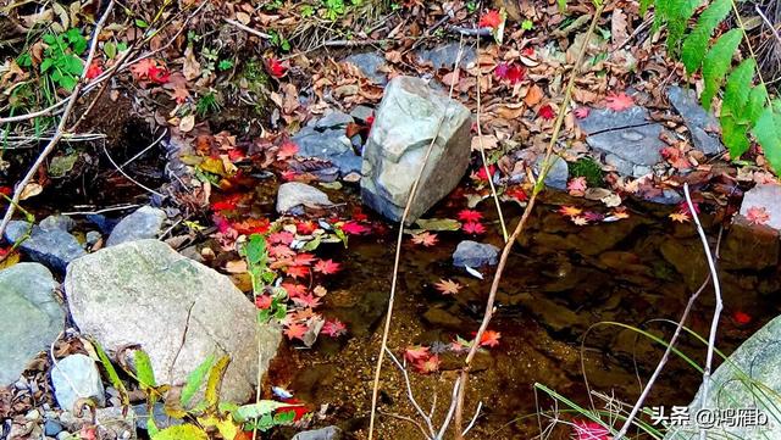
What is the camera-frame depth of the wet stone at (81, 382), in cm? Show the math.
Edges: (63, 357), (73, 410)
Real size parallel to the image plane ≈ 23.2 cm
Size in the image = √((73 - 63)² + (410 - 357)²) = 54 px
Focal length ≈ 740 px
Distance = focal length × real size / size in the image = 740 × 23.2 / 54 = 317.9 cm
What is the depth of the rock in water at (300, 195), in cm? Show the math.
Edges: (276, 210), (330, 200)
Real size parallel to the image plane ≈ 38.7 cm
Size in the image = √((330 - 276)² + (210 - 200)²) = 55 px
Distance = focal length × real size / size in the image = 740 × 38.7 / 55 = 520.7 cm
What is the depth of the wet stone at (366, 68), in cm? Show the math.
Edges: (352, 54), (385, 83)
Real size parallel to the image plane ≈ 38.6 cm
Size in the image = √((385 - 352)² + (83 - 54)²) = 44 px
Distance = focal length × real size / size in the image = 740 × 38.6 / 44 = 649.2 cm
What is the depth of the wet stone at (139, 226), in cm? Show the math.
Edges: (106, 246), (165, 212)
Real size parallel to the image plane ≈ 42.8 cm
Size in the image = √((165 - 106)² + (246 - 212)²) = 68 px
Distance = focal length × real size / size in the image = 740 × 42.8 / 68 = 465.8 cm
